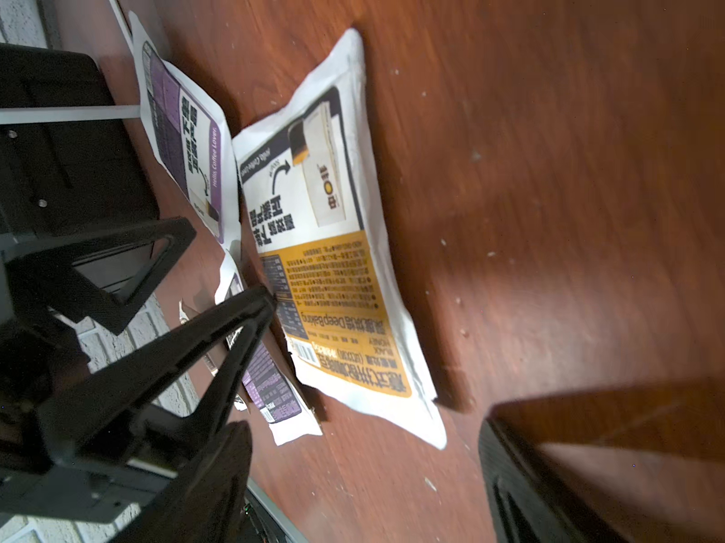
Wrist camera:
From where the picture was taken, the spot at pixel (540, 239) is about 2.5 inches away.
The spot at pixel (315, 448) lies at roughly 8.2 inches from the camera.
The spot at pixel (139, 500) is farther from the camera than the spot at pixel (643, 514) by 2.4 inches.
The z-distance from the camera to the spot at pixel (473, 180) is 2.8 inches.
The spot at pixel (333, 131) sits 3.6 inches from the camera.
